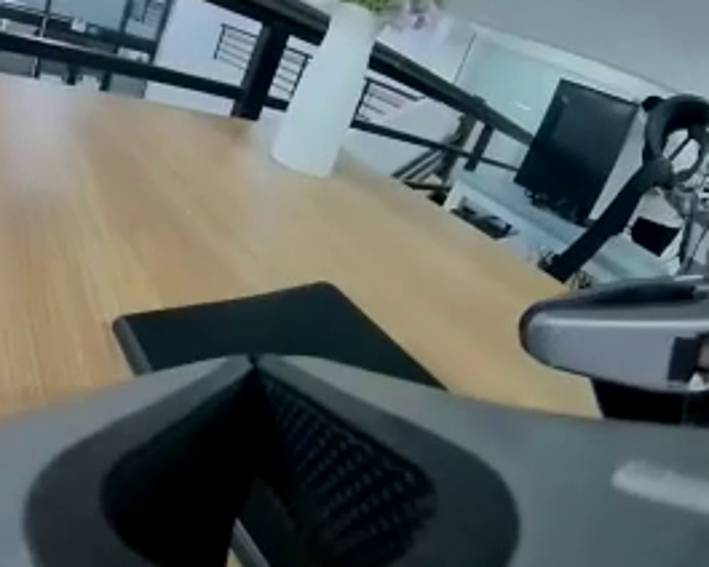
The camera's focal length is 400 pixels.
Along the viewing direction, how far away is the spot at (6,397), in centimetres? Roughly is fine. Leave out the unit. 12
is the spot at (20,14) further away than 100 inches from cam yes
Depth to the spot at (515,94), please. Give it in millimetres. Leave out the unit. 4813
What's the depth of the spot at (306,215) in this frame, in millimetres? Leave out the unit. 418
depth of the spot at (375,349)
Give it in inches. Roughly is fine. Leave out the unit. 10
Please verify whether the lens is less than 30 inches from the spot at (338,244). yes
